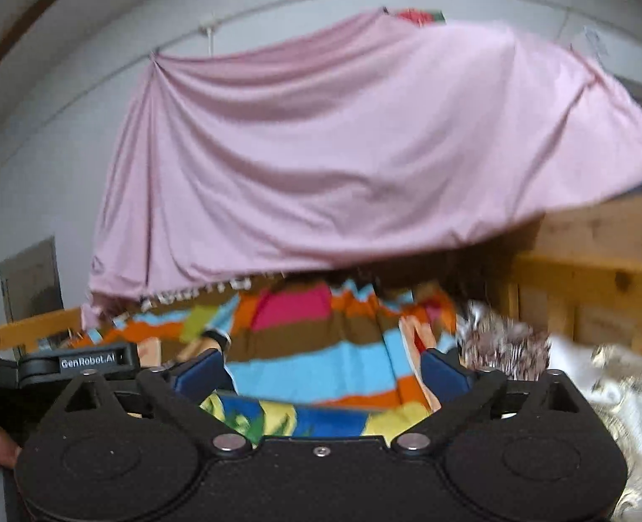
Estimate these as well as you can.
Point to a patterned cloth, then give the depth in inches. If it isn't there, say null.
<503, 347>, 13.9 in
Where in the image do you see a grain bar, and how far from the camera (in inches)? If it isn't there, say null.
null
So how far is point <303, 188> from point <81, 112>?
The actual distance between point <303, 188> and point <81, 112> is close to 55.9 in.
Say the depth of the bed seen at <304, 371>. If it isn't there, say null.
The depth of the bed seen at <304, 371> is 17.1 in.
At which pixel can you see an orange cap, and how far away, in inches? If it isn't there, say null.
null
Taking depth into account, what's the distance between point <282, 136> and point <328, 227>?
The segment joining point <282, 136> and point <328, 227> has a length of 10.0 in.
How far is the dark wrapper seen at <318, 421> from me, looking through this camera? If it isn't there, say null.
null
